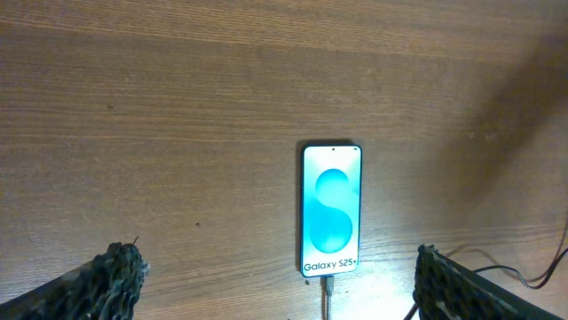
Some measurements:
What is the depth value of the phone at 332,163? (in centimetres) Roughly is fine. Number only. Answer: 34
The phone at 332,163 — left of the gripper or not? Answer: No.
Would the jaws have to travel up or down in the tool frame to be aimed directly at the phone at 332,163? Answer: down
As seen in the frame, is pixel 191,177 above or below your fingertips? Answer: Above.
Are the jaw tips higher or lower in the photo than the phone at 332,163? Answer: Lower.
